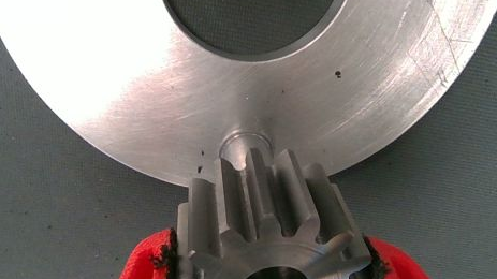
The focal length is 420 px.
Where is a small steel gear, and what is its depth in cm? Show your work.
Position in the image: (273, 250)
Edge pixels: (180, 252), (366, 248)
Apparent size = √((366 − 180)² + (252 − 248)²) = 186 px
True size ≈ 3.8 cm
Distance = focal length × true size / apparent size = 420 × 3.8 / 186 = 8.6 cm
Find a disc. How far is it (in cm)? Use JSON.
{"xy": [87, 26], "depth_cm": 10.7}
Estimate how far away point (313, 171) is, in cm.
9.7
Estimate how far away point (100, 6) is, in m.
0.10
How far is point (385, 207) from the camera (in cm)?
15.2
